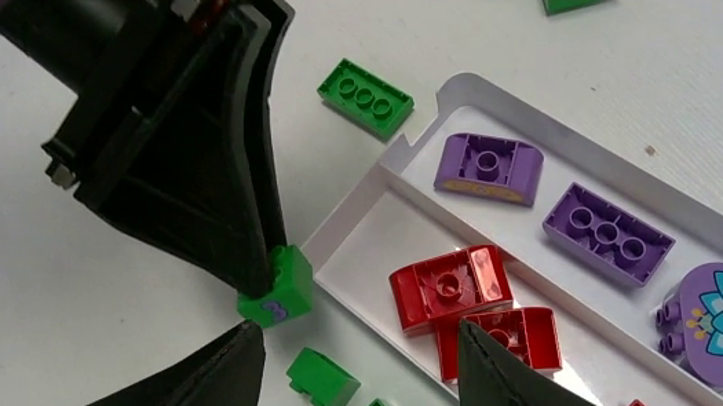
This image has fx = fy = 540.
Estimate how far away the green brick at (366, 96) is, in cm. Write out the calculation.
True size ≈ 3.6 cm
Endpoints: (352, 120), (378, 78)
Apparent size = sqrt((378 - 352)^2 + (120 - 78)^2) = 49 px
Distance = focal length * true size / apparent size = 540 * 3.6 / 49 = 39.7 cm
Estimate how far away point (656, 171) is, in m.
0.325
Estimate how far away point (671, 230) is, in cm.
31.1
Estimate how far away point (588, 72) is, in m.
0.353
